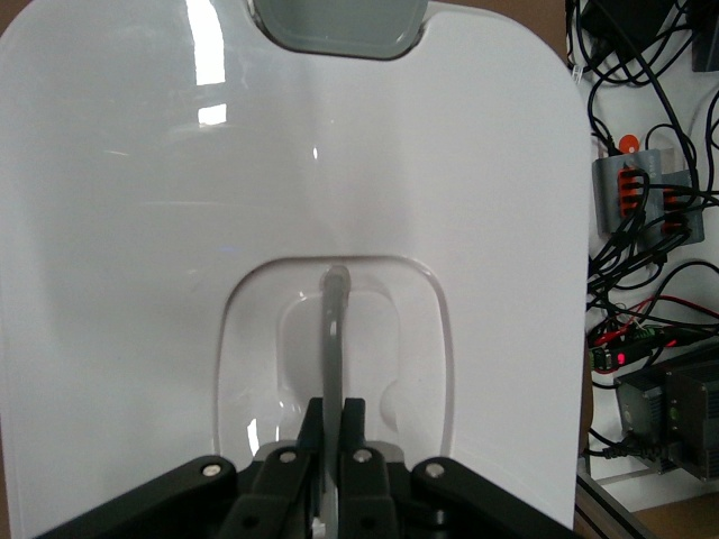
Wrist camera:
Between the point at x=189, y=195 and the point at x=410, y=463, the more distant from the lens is the point at x=410, y=463.
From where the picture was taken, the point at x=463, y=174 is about 17.1 cm away.
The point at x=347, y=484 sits 10.4 cm from the camera.
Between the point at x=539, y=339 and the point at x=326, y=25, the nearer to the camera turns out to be the point at x=326, y=25.
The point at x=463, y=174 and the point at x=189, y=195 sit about 10.3 cm from each other.
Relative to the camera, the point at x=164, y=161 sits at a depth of 15.2 cm.
